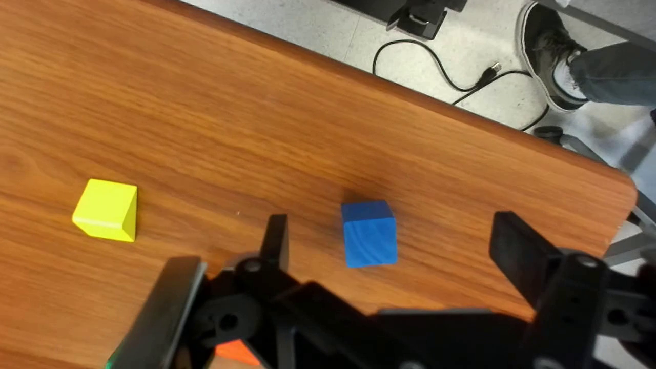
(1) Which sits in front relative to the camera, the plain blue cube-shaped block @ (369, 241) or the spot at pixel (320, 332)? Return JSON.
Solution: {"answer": "spot at pixel (320, 332)"}
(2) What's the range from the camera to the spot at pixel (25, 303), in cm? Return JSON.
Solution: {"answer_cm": 26.0}
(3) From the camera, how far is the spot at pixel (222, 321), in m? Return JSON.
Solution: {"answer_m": 0.113}
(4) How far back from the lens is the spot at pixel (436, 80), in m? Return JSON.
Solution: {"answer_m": 0.980}
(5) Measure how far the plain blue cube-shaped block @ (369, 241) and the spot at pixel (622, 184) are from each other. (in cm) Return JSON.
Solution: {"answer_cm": 16.5}
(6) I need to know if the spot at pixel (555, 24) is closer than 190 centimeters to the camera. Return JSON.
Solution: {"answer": true}
